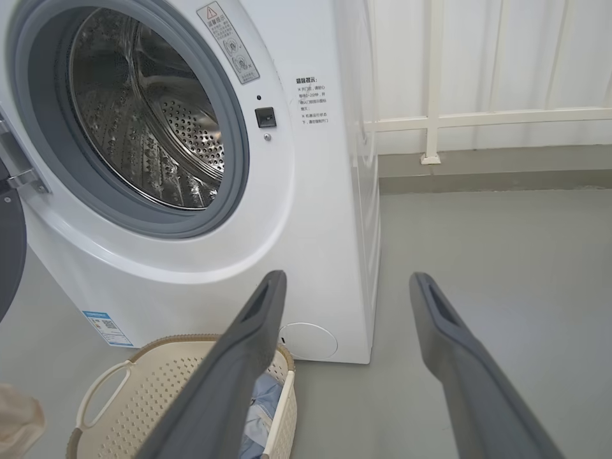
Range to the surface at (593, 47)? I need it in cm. It's about 80.6 cm away.
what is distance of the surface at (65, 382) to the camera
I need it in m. About 0.663 m.
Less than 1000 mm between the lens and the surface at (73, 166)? yes
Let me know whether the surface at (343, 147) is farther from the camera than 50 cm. no
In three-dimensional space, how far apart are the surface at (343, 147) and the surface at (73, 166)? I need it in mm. My estimate is 397 mm.
